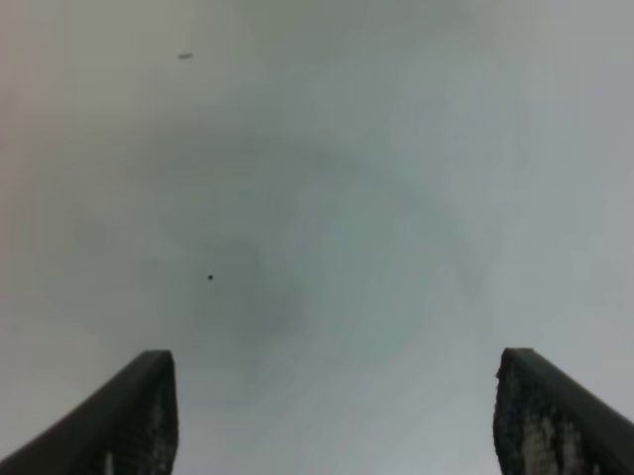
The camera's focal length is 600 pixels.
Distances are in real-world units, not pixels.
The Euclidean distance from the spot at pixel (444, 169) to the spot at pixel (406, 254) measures 5.2 centimetres.
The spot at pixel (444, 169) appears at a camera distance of 32.9 centimetres.
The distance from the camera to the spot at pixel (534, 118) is 33.6 centimetres.
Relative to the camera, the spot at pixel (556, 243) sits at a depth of 32.4 centimetres.
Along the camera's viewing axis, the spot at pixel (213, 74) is 33.2 centimetres out.
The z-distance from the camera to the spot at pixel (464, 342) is 31.2 centimetres.
